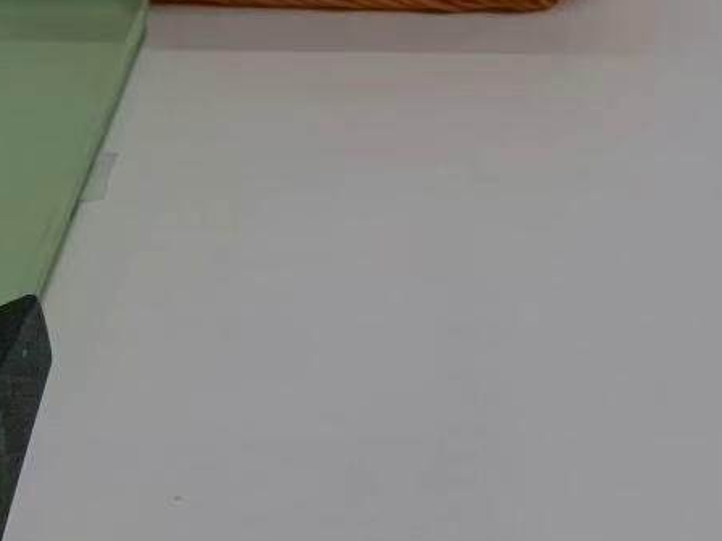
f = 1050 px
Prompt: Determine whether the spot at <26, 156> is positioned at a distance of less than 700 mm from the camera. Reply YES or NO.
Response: YES

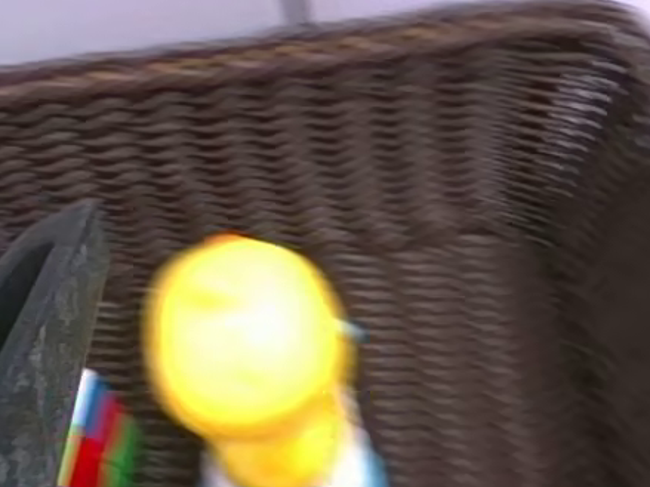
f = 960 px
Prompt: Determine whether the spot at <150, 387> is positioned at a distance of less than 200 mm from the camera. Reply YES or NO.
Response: NO

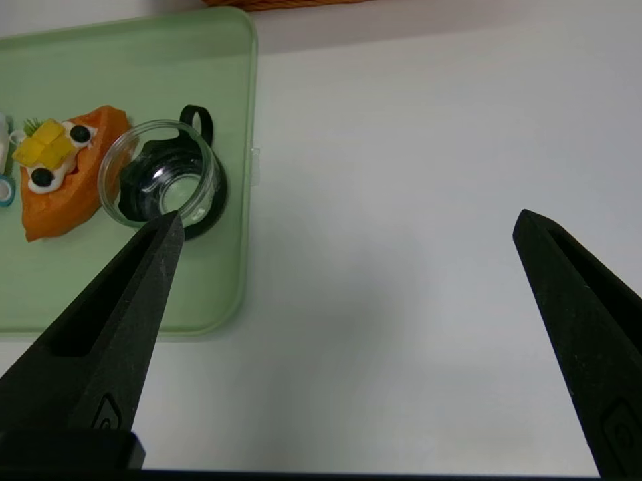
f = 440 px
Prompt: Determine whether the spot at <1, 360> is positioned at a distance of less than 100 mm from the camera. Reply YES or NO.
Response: NO

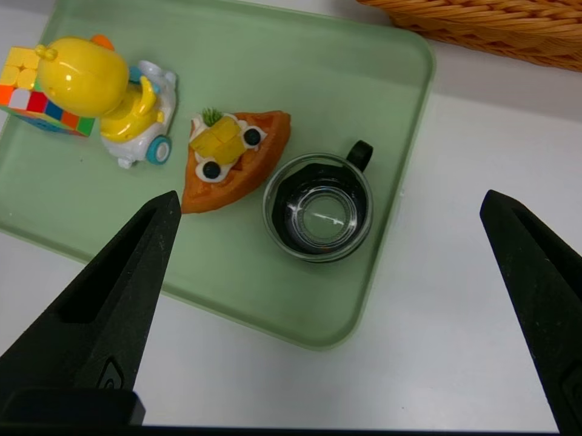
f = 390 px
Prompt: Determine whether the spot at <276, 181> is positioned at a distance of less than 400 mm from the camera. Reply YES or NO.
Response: YES

